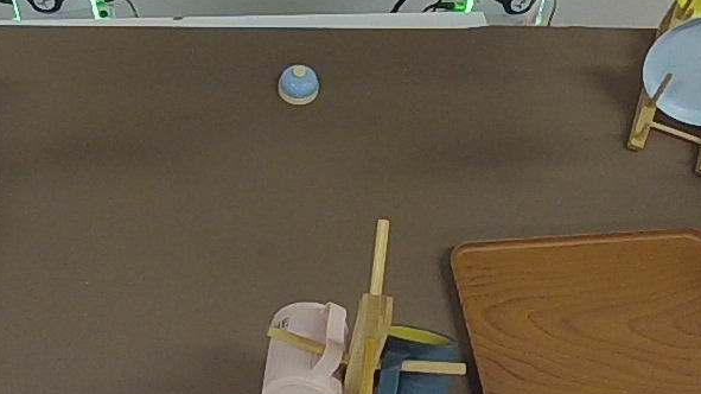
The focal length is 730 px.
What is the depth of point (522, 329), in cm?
92.7
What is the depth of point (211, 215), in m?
1.02
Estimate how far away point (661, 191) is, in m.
1.06
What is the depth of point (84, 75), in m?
1.17
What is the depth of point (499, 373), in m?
0.89
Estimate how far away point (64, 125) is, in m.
1.11
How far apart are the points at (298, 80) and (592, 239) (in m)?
0.48
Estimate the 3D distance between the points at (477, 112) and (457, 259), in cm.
27.5
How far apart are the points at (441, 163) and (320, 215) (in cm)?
20.6
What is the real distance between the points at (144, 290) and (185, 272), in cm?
5.9
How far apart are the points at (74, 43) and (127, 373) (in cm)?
58.2
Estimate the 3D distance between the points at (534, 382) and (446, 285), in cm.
15.9
